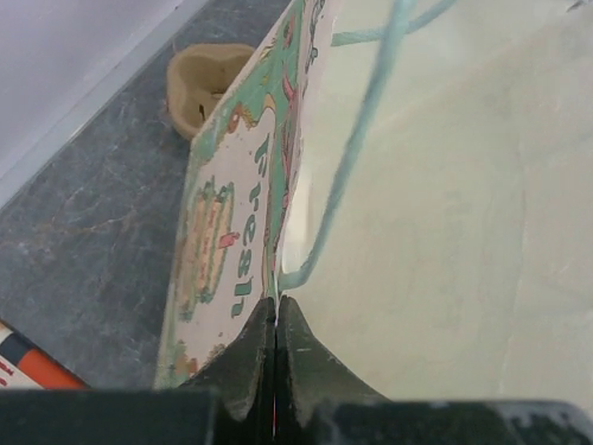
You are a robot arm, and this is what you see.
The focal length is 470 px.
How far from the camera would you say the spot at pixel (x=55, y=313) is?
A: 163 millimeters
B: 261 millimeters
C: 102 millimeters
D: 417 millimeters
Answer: D
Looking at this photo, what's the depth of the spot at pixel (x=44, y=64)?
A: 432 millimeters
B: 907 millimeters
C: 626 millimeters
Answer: A
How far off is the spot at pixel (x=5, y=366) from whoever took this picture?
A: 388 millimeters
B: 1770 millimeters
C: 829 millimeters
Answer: A
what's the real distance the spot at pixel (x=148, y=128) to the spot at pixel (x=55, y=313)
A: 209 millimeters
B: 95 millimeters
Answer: A
